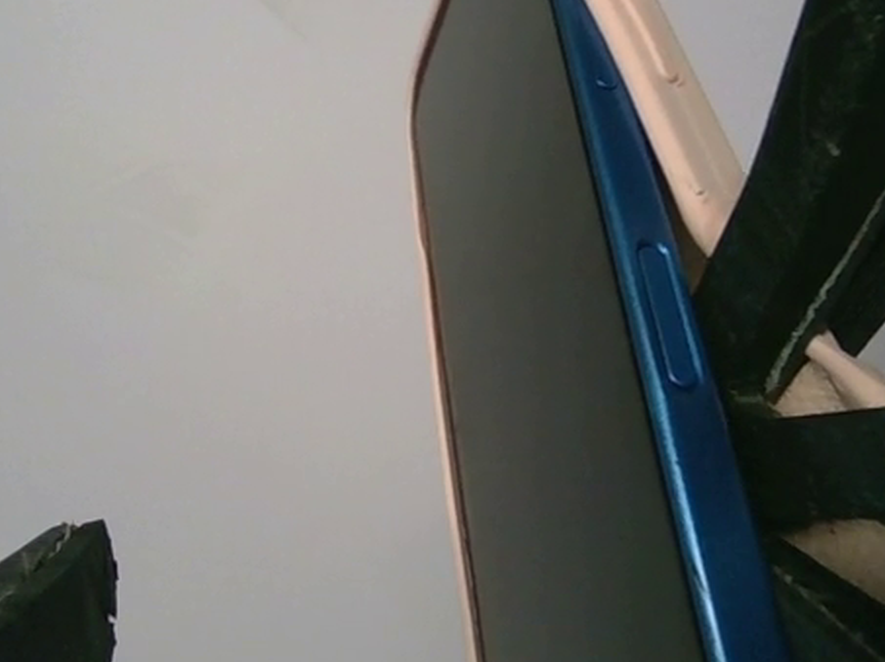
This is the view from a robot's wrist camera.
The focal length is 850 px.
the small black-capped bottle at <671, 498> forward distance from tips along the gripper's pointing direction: No small black-capped bottle in this image.
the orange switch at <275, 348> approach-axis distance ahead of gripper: Not in this picture.
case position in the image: <659, 51>
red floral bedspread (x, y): Not in view.
